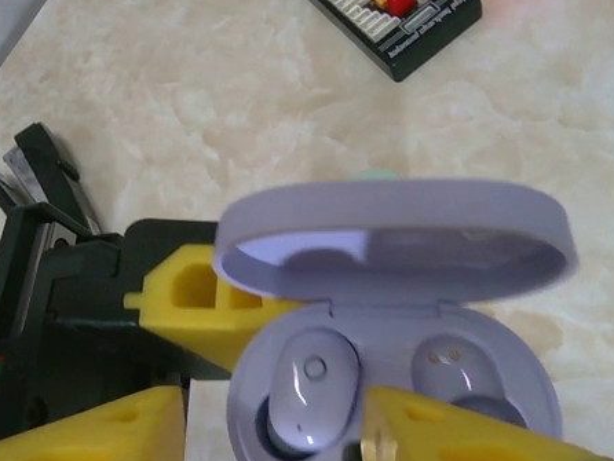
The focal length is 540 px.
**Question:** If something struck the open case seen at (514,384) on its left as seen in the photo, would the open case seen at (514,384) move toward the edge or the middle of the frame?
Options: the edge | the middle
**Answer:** the edge

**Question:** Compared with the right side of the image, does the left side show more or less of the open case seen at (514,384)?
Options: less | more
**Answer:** less

